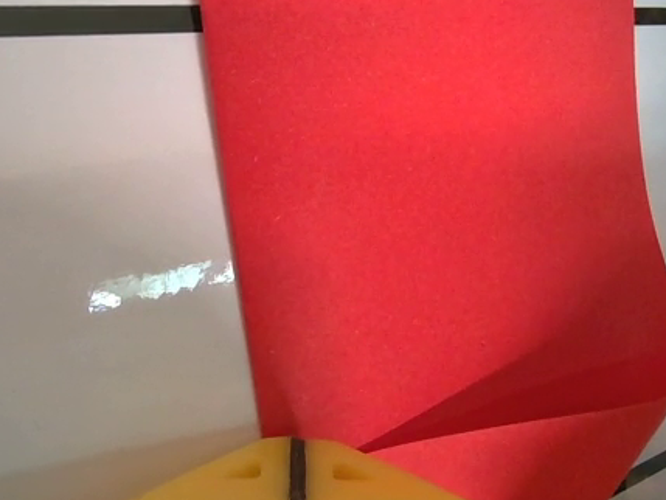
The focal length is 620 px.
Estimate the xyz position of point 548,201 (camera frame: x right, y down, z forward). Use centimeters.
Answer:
(4.2, -1.0, 12.3)

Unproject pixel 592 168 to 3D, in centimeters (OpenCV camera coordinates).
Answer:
(5.3, -1.7, 13.0)

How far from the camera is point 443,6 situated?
11.1 centimetres

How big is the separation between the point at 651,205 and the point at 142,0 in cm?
11.7

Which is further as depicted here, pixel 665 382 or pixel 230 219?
pixel 665 382

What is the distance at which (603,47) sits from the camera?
0.437ft

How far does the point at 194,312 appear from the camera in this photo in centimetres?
8.9

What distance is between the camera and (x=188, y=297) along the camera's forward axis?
0.289 ft

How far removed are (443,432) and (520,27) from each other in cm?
7.8

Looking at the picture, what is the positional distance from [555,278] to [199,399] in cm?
7.4

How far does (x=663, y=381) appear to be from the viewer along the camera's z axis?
5.54 inches

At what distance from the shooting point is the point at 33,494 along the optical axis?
7.7 centimetres

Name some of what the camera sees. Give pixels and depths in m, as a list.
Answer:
- paper (416,182): 0.106 m

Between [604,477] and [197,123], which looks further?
[604,477]

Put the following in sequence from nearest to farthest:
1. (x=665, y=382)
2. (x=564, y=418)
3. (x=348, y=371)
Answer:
(x=348, y=371) → (x=564, y=418) → (x=665, y=382)

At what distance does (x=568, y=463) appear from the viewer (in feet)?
0.403

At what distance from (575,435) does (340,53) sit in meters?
0.085

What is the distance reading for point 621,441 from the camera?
13.1 cm
